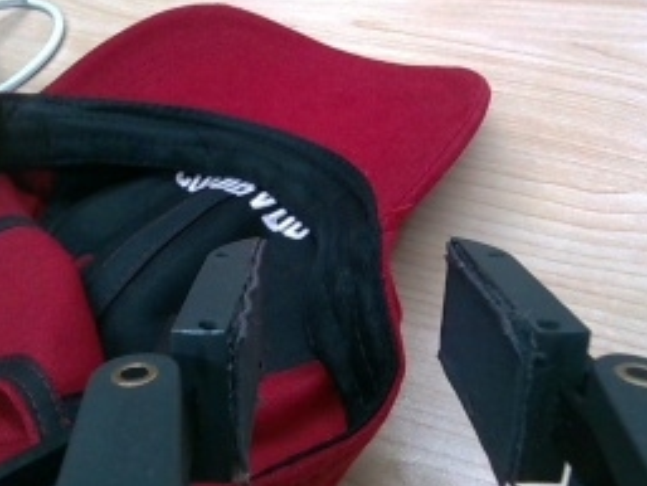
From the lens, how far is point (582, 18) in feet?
0.941

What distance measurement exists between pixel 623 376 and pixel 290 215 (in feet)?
0.539

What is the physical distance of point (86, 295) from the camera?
0.182 metres

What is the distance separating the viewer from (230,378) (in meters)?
0.074

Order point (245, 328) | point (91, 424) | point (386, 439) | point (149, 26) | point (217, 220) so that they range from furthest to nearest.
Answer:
1. point (149, 26)
2. point (217, 220)
3. point (386, 439)
4. point (245, 328)
5. point (91, 424)

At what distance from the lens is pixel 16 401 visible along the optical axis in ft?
0.419

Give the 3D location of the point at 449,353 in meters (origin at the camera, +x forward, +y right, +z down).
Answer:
(0.105, 0.024, 0.021)

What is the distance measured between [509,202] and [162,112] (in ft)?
0.496

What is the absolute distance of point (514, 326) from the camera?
0.251 ft

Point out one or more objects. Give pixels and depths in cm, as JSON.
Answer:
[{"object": "cap", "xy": [280, 84], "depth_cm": 25.9}]

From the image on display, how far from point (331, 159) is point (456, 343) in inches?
4.97

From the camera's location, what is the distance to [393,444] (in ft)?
0.549

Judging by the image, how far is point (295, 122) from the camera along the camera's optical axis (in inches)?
9.74

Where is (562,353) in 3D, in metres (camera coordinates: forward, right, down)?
(0.072, 0.031, 0.014)

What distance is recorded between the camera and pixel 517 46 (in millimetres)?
279

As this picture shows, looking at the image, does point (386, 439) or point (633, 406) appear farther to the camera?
point (386, 439)

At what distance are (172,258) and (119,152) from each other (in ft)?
0.231

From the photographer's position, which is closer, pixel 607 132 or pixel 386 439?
pixel 386 439
